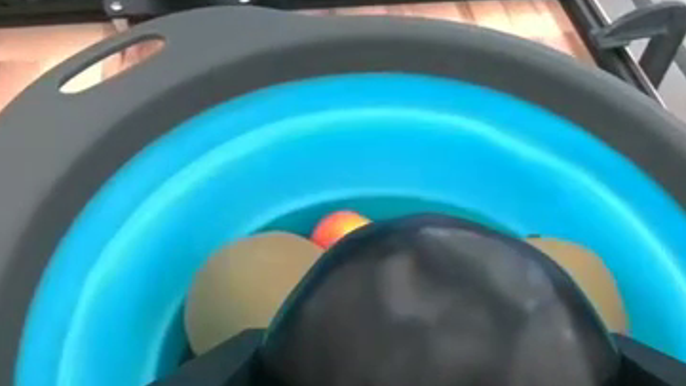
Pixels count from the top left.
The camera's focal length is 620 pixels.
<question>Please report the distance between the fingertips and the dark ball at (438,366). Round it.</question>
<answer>3 cm</answer>
